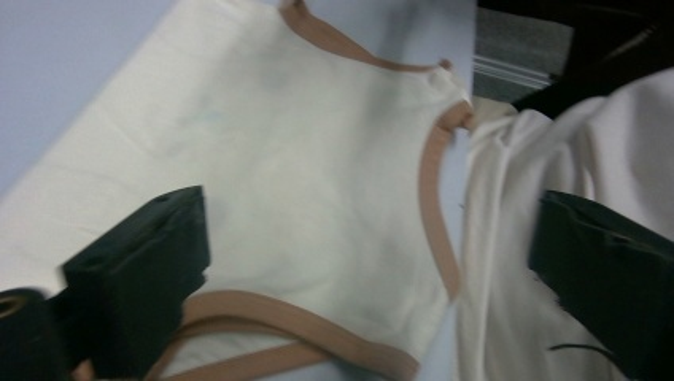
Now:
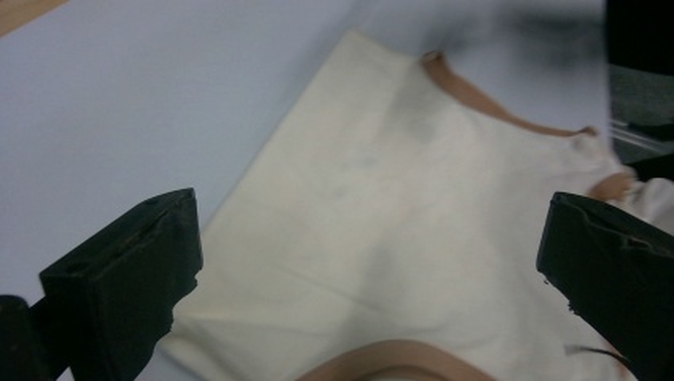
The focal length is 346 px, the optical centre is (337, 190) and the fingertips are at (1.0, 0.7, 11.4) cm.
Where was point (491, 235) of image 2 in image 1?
[334, 176]
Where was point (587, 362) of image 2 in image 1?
[419, 286]
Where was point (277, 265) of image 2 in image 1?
[90, 231]
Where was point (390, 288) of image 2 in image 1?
[219, 240]
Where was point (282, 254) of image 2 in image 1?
[97, 219]
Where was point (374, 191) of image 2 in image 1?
[213, 144]
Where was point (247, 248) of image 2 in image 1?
[55, 216]
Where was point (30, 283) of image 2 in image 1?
out of view
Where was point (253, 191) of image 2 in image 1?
[68, 156]
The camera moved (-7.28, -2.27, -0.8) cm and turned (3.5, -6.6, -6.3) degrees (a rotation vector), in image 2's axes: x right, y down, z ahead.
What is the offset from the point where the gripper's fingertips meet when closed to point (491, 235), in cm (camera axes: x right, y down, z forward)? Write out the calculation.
Same point in image 1: (334, 176)
Lens distortion: small
Without the rotation = (334, 176) rotated by (-3.5, 6.6, 6.3) degrees = (374, 199)
Shift in x = 374 − 491 = -117 px
Pixels from centre = 374 − 337 = 37 px
Depth = (focal length × move right − pixels from centre × move ahead) / shift = (346 × (-7.28) − 37 × (-0.8)) / (-117) = (-2518.88 − (-29.6)) / (-117) = -2489.28 / (-117) = 21.3 cm
Right of the camera = (x − centre x) × depth / focal length = (491 − 337) × 21.3 / 346 = 9.5 cm
Down from the camera = (y − centre y) × depth / focal length = (235 − 190) × 21.3 / 346 = 2.8 cm
Offset = (right, down, depth) − fingertips = (9.5, 2.8, 21.3) − (1.0, 0.7, 11.4) = (8.5, 2.1, 9.9) cm
Between the fingers? no
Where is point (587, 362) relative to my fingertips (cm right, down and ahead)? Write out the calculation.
Same point in image 1: (419, 286)
Lens distortion: small
Without the rotation = (419, 286) rotated by (-3.5, 6.6, 6.3) degrees = (452, 324)
Shift in x = 452 − 587 = -135 px
Pixels from centre = 452 − 337 = 115 px
Depth = (focal length × move right − pixels from centre × move ahead) / shift = (346 × (-7.28) − 115 × (-0.8)) / (-135) = (-2518.88 − (-92)) / (-135) = -2426.88 / (-135) = 18.0 cm
Right of the camera ≈ 13.2 cm
Down from the camera ≈ 9.1 cm
Offset = (right, down, depth) − fingertips = (13.2, 9.1, 18.0) − (1.0, 0.7, 11.4) = (12.2, 8.4, 6.6) cm
Between the fingers? no
